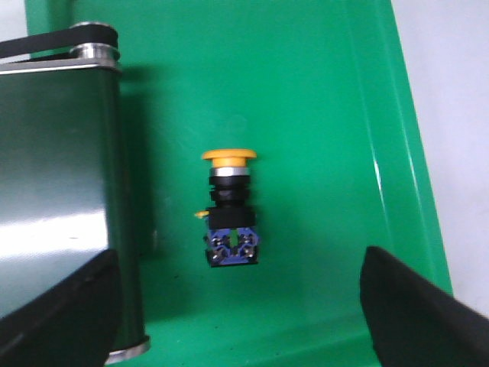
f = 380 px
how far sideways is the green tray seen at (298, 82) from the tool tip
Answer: 1.6 inches right
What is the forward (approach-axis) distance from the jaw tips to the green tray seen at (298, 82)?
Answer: 8.7 inches
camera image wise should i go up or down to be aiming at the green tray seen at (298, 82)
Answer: Up
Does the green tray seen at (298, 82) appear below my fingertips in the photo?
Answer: No
